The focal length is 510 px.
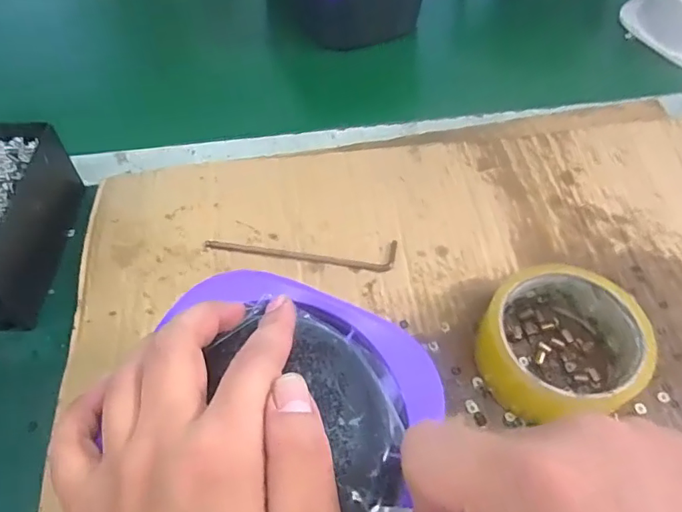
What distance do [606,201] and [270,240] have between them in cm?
26.3

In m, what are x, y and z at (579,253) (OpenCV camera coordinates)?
(0.174, -0.002, 0.386)

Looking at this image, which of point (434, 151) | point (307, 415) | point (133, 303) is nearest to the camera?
point (307, 415)

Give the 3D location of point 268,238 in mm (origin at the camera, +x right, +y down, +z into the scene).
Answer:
(-55, -13, 386)

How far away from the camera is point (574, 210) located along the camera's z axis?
40.7 centimetres

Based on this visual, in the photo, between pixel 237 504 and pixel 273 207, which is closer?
pixel 237 504

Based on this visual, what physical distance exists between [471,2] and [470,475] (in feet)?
2.15

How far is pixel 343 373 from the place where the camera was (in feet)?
0.76

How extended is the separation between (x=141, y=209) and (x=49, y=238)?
0.07 metres

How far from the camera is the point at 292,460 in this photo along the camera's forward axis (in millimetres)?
166

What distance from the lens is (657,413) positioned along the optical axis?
0.32 m

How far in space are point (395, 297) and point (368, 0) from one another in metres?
0.32

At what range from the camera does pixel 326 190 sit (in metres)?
0.41

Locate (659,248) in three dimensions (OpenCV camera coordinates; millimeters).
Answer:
(233, -5, 392)

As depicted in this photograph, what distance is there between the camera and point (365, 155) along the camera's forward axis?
0.44 m

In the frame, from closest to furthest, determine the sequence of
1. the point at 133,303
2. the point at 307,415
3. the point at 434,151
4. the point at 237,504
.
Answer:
the point at 237,504, the point at 307,415, the point at 133,303, the point at 434,151

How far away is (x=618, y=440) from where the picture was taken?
5.66 inches

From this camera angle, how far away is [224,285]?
0.25 metres

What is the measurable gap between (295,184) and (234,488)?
28.6 cm

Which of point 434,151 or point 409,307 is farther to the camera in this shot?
point 434,151

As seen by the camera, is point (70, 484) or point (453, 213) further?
point (453, 213)

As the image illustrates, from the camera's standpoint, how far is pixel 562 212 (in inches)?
15.95

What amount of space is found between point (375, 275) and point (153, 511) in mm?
235
